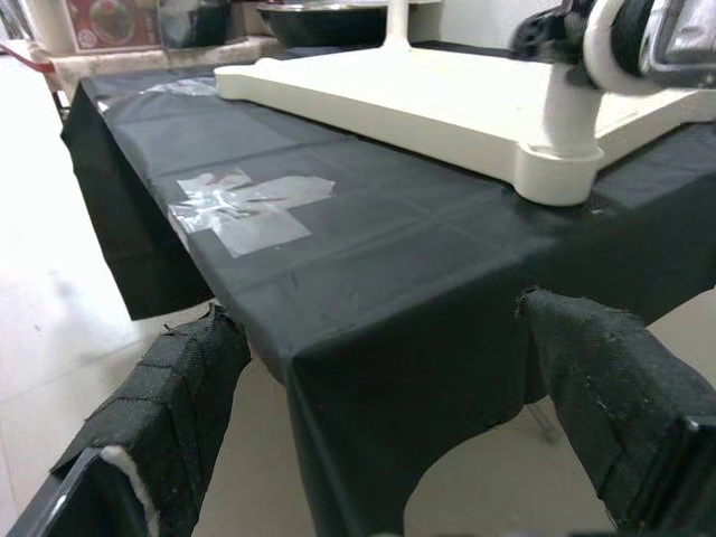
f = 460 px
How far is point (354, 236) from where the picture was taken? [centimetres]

Roughly 30.3 centimeters.

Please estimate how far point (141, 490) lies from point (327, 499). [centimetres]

Roughly 17.5 centimeters.

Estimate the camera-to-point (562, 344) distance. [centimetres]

Roughly 8.8 centimeters.

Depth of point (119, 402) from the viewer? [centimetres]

Roughly 6.9 centimeters.

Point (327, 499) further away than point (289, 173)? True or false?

False.

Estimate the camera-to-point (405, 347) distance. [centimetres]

Roughly 24.0 centimeters.

